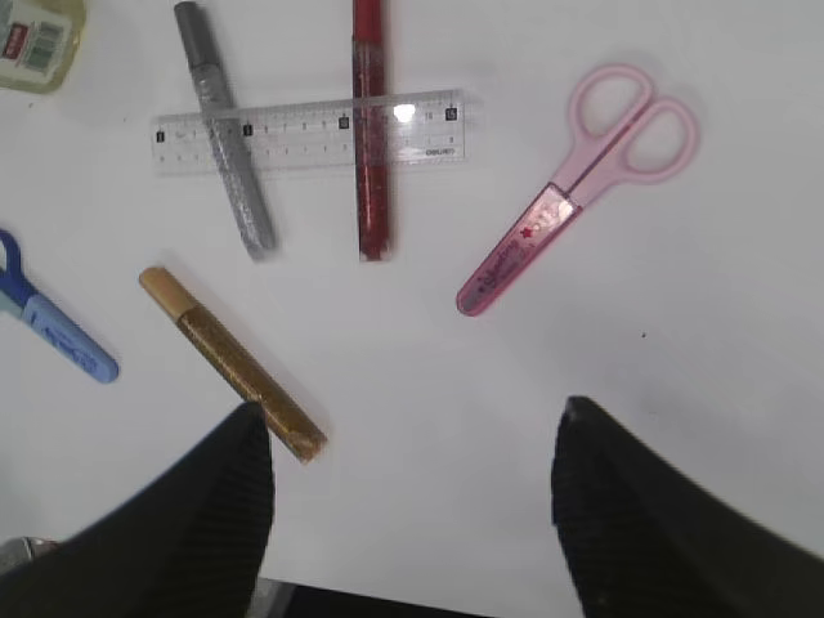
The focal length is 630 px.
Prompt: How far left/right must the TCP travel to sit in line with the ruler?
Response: Left: 4.6 cm.

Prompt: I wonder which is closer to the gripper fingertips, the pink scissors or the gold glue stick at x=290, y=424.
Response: The pink scissors.

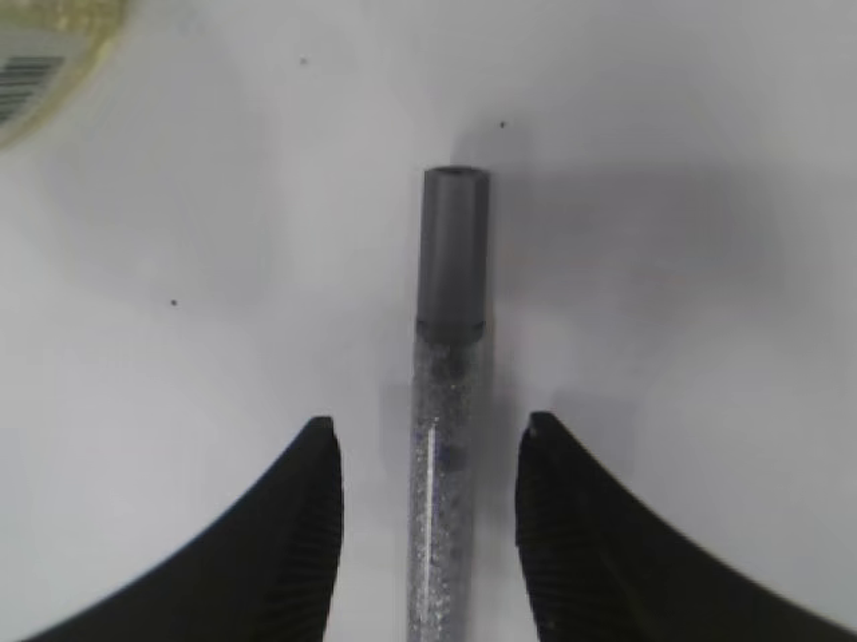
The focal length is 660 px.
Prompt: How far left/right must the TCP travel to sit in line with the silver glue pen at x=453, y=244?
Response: Right: 0.5 cm.

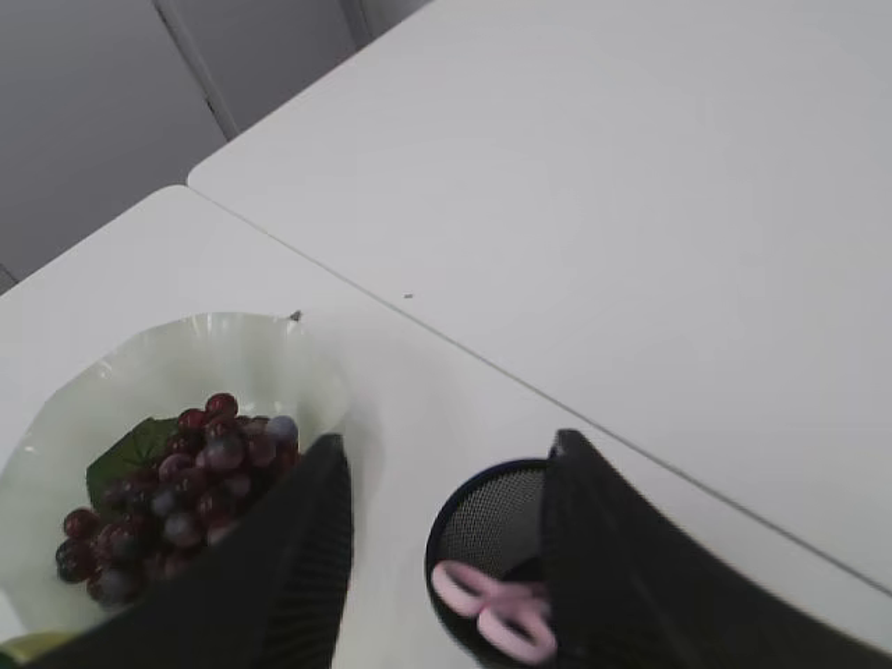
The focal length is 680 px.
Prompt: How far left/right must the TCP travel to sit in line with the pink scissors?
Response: Right: 2.5 cm.

